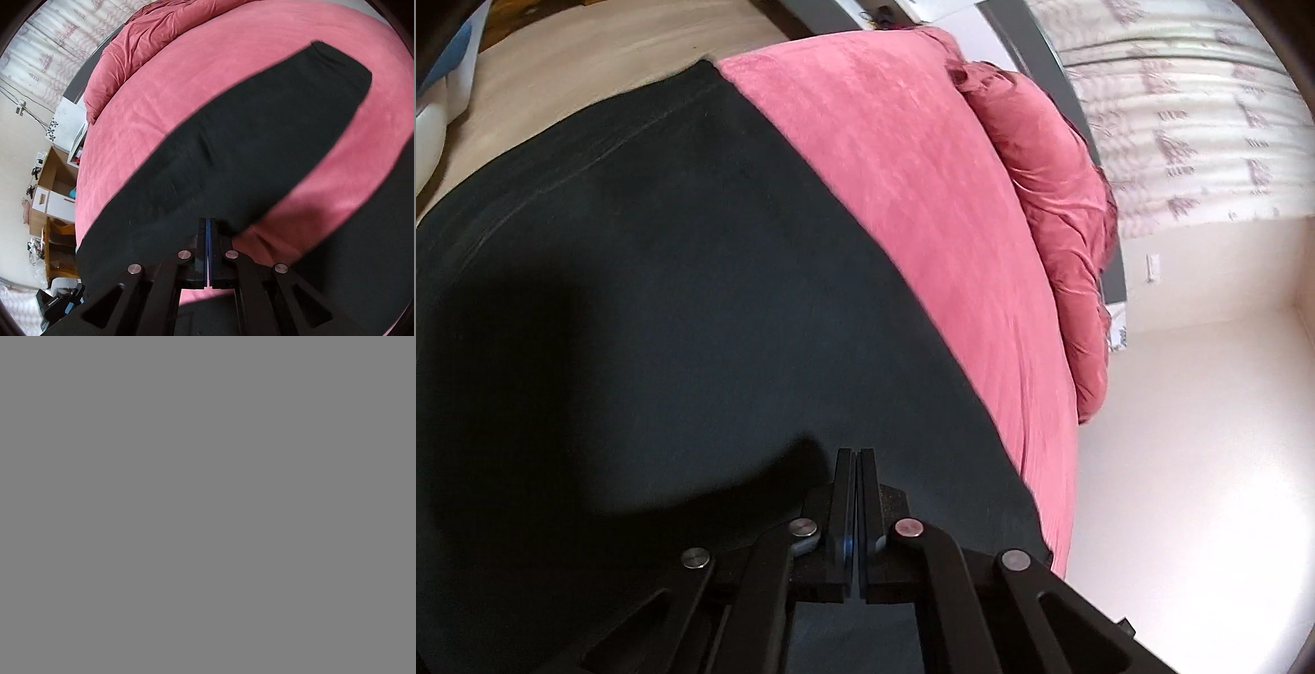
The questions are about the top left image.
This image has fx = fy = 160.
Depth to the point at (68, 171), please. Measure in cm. Estimated at 155.2 centimeters.
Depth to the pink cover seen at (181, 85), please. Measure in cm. Estimated at 34.3 centimeters.
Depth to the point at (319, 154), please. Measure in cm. Estimated at 13.7 centimeters.
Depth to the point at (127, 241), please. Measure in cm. Estimated at 22.5 centimeters.
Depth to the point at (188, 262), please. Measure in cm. Estimated at 7.5 centimeters.
